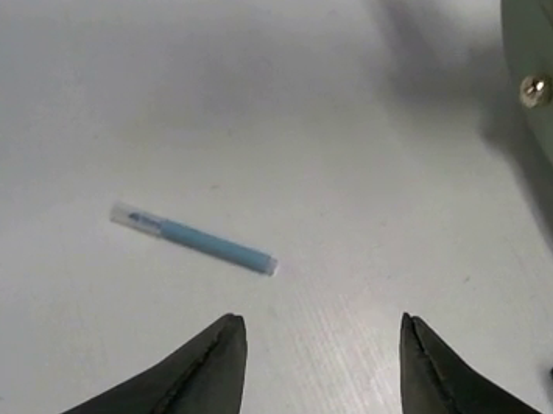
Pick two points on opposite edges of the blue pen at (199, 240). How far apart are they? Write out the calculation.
Real span ≈ 12.1 cm
Edge pixels: (113, 211), (276, 267)
Apparent span = √((276 - 113)² + (267 - 211)²) = 172 px
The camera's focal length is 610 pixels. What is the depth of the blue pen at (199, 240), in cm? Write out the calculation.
Distance = focal length · real span / apparent span = 610 · 12.1 / 172 = 42.9 cm
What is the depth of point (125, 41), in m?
0.484
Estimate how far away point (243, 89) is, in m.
0.474
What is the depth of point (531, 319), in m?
0.415
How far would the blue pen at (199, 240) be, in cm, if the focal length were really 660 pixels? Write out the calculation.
Distance = focal length · real span / apparent span = 660 · 12.1 / 172 = 46.4 cm
